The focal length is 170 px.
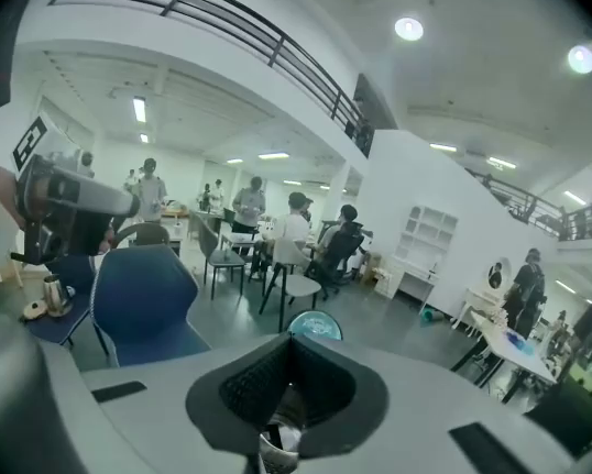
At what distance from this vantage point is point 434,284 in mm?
2746

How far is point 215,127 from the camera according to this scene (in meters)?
3.794

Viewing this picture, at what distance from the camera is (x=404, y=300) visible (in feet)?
11.022

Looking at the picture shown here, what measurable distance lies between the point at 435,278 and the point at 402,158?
2977 mm

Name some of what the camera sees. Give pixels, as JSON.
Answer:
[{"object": "teal lid", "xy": [315, 327]}]

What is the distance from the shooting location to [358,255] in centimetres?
370.1

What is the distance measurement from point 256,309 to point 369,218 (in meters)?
3.672

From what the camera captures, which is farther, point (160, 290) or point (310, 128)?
point (310, 128)

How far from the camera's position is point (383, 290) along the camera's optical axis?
339.3 centimetres

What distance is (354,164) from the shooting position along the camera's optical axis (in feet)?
13.058

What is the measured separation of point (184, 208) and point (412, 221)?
787.6cm

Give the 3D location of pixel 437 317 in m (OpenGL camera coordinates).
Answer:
(3.078, -1.652, -2.736)

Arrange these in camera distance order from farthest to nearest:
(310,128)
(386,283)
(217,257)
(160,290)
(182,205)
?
(182,205) → (386,283) → (310,128) → (217,257) → (160,290)

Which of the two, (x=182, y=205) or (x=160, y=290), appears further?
(x=182, y=205)

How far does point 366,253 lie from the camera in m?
3.636

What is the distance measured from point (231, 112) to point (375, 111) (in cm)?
514.3

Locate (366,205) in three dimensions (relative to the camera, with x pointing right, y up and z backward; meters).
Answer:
(1.903, 0.876, -4.308)

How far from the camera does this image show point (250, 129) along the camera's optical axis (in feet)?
12.197
